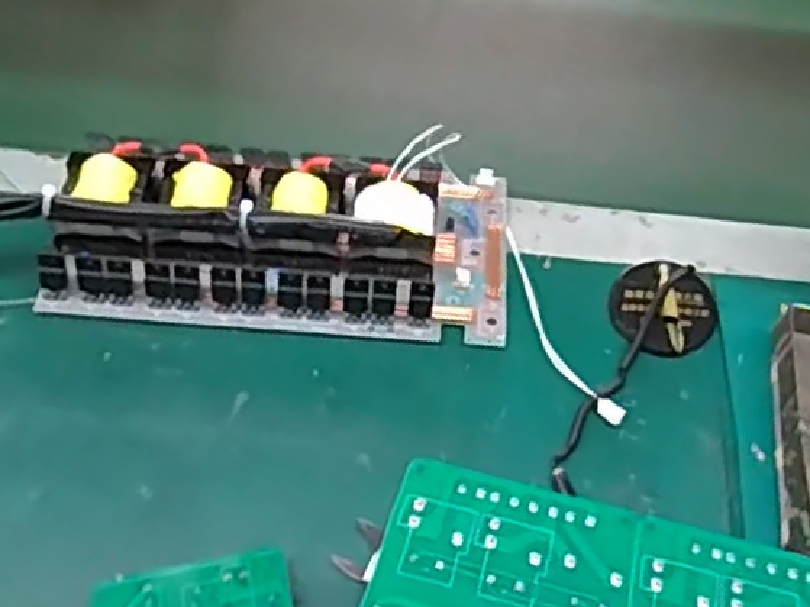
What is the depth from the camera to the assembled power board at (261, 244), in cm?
60.0
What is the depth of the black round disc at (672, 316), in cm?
60.5
